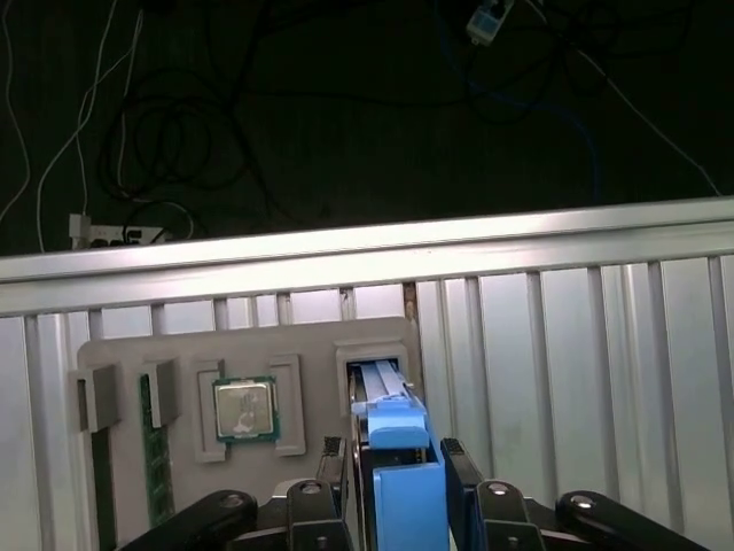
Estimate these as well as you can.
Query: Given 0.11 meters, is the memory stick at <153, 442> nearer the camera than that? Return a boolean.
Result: False
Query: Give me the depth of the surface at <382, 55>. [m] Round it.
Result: Roughly 1.13 meters.
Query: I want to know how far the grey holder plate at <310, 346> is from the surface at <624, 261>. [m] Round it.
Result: Roughly 0.21 meters.
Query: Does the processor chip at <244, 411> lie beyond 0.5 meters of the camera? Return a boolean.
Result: False
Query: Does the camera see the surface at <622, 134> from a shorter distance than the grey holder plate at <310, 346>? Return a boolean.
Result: False
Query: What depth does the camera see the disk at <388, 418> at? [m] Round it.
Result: Roughly 0.14 meters.
